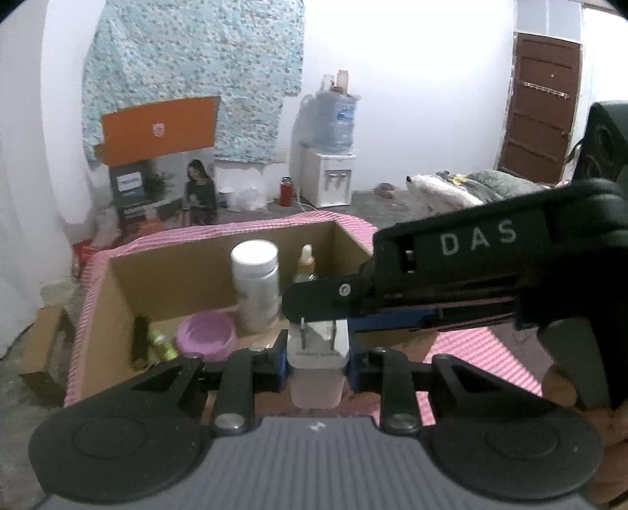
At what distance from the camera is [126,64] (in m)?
1.097

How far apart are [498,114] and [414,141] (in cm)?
122.2

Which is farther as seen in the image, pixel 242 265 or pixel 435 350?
pixel 435 350

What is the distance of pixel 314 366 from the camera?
117 millimetres

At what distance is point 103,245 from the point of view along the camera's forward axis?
1127 millimetres

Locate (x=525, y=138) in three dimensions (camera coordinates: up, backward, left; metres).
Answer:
(1.330, -2.224, -2.131)

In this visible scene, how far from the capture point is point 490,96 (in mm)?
2141

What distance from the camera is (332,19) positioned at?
4.563 feet

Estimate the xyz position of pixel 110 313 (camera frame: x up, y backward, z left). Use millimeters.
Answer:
(-49, -259, 227)

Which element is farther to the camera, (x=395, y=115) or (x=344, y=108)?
(x=395, y=115)

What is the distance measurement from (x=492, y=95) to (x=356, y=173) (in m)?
1.748

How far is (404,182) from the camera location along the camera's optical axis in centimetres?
232.2

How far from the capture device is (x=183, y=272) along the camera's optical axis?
348 millimetres

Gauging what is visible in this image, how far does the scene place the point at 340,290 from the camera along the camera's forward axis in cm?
10.9

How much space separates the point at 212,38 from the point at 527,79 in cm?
289.6

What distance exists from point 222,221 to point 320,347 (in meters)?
1.645

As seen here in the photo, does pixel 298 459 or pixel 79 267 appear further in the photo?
pixel 79 267

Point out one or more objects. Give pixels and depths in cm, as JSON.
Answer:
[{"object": "white boxy plug adapter", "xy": [317, 367], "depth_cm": 11.7}, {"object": "open cardboard box", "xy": [165, 283], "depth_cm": 34.4}]
